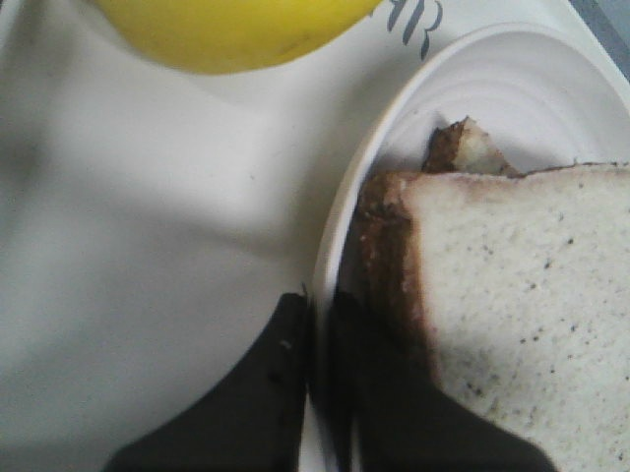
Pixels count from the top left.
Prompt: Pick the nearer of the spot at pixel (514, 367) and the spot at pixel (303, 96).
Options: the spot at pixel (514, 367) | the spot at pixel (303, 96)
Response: the spot at pixel (514, 367)

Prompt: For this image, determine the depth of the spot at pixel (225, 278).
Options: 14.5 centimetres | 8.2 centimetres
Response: 14.5 centimetres

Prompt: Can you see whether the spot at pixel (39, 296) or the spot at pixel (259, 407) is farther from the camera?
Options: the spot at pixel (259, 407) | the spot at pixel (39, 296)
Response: the spot at pixel (39, 296)

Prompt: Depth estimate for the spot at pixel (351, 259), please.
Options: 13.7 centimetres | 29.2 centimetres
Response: 13.7 centimetres

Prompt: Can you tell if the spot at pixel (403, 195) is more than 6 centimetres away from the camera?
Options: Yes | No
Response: Yes

